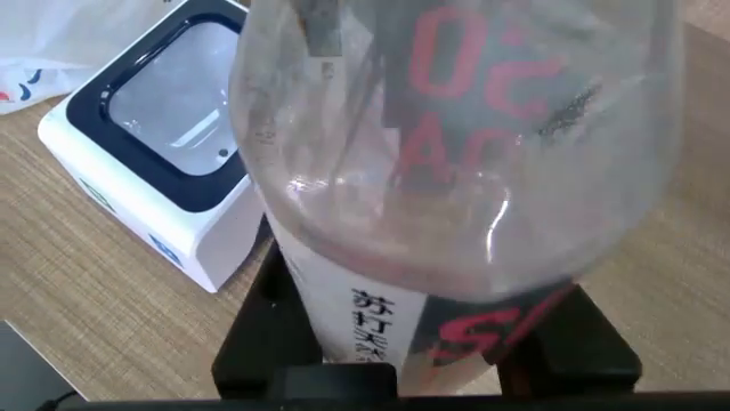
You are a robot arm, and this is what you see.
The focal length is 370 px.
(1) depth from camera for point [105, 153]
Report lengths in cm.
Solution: The camera is 16.2 cm from point [105, 153].
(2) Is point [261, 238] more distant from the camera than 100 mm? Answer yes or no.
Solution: yes
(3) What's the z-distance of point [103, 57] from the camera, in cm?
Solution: Somewhere near 19.4 cm.
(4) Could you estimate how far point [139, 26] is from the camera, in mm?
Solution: Depth: 201 mm.
